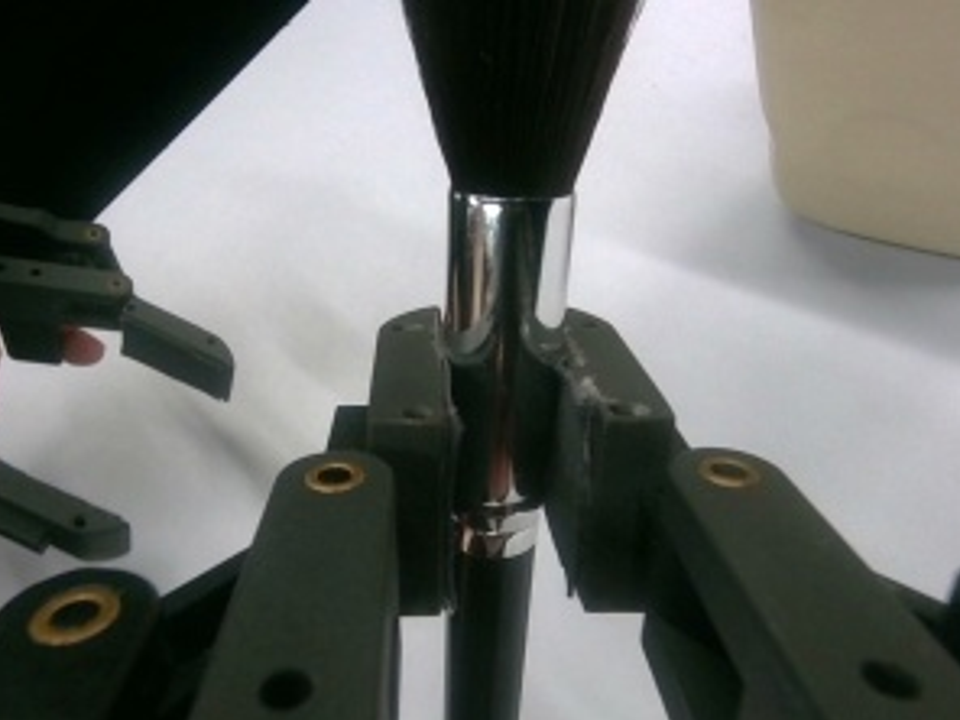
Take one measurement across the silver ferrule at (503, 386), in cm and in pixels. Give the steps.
Real span ≈ 4.3 cm
Edge pixels: (497, 521), (512, 200)
Apparent span = √((512 - 497)² + (521 - 200)²) = 321 px
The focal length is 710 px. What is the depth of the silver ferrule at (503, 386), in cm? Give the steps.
Distance from the camera = focal length × real span / apparent span = 710 × 4.3 / 321 = 9.5 cm
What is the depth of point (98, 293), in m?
0.22
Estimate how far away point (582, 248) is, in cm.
27.0
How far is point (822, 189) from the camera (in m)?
0.21
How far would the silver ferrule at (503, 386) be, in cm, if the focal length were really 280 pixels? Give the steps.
Distance from the camera = focal length × real span / apparent span = 280 × 4.3 / 321 = 3.8 cm
